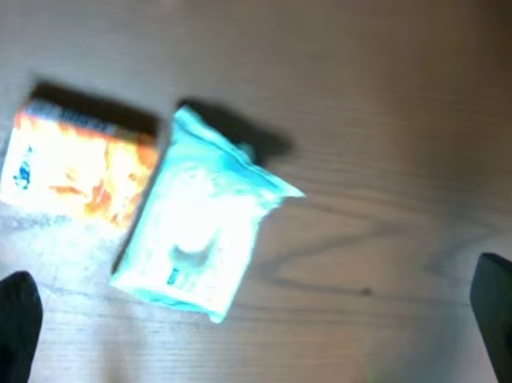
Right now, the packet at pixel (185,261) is 18 cm from the gripper tips.
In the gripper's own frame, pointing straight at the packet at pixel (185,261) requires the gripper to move down.
